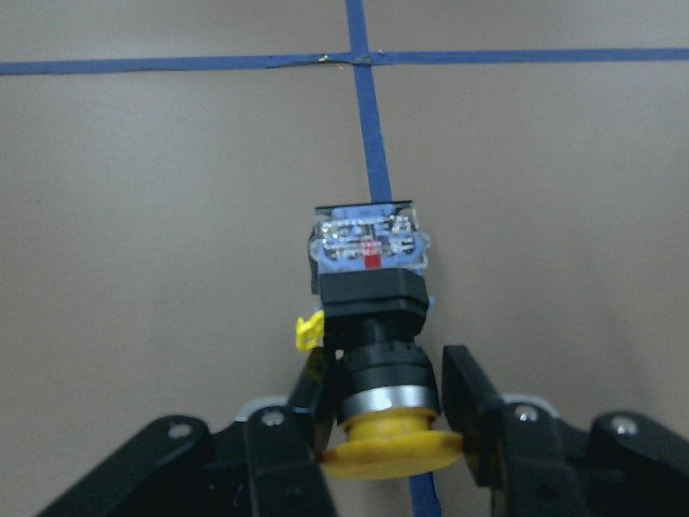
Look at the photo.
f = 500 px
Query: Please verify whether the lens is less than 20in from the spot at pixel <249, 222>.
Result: Yep.
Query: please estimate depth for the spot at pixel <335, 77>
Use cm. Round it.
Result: 25cm.
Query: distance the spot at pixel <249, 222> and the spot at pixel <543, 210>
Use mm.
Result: 124mm.
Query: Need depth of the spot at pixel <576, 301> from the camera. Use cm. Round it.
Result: 19cm.
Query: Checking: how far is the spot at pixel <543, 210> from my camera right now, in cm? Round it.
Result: 22cm.
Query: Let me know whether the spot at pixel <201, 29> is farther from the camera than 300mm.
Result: Nope.
